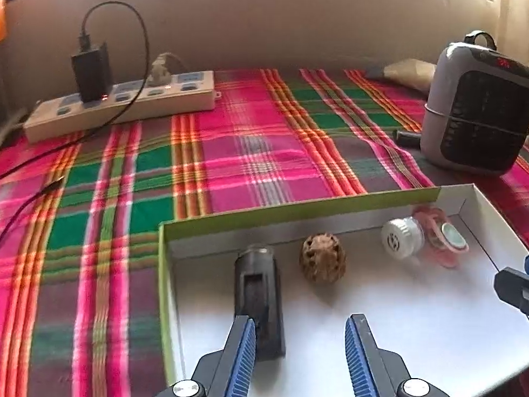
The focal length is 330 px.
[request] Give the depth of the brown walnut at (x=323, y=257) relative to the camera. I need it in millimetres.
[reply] 196 millimetres or so.
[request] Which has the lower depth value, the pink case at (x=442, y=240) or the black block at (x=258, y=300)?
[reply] Should be the black block.
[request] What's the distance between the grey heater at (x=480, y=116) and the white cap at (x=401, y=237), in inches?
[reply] Around 6.4 inches, point to point.
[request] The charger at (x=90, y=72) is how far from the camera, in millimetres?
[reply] 300 millimetres.
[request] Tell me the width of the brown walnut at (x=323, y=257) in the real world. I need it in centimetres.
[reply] roughly 2.9 centimetres
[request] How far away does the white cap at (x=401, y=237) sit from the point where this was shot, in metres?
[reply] It's about 0.216 metres away.
